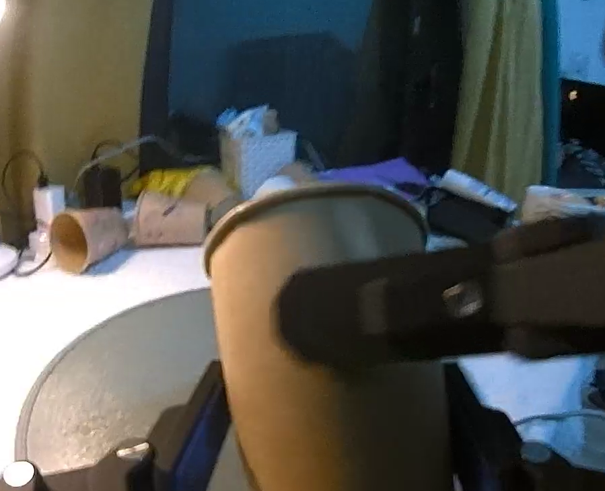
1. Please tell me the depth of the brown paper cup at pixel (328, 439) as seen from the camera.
7.6 centimeters
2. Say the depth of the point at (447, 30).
105.5 centimeters
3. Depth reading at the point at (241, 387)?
9.0 centimeters
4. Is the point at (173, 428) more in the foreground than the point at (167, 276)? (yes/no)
yes
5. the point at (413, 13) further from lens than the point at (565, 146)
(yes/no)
no
